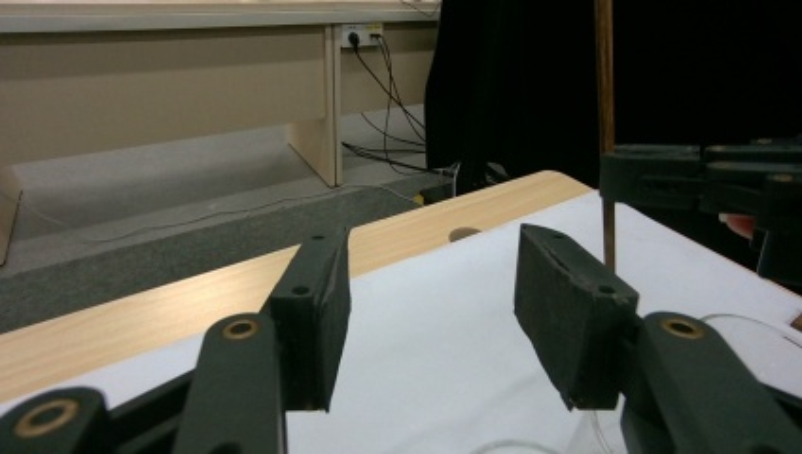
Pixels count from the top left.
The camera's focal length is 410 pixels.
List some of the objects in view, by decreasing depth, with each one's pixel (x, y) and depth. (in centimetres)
1. white power outlet: [367, 33]; 153.9 cm
2. beige wooden desk: [82, 76]; 116.5 cm
3. white paper sheet: [437, 358]; 32.0 cm
4. beige wooden desk: [33, 358]; 31.8 cm

